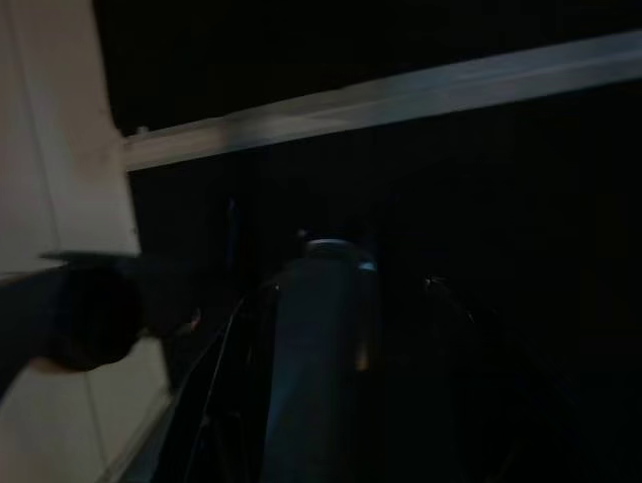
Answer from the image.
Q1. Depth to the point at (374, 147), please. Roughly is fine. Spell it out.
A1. Forty-seven centimetres.

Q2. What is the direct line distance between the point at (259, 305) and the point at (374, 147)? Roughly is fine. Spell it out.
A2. Forty centimetres.

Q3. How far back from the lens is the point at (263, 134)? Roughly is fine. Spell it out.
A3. Forty-nine centimetres.

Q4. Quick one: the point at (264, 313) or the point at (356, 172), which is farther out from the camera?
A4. The point at (356, 172).

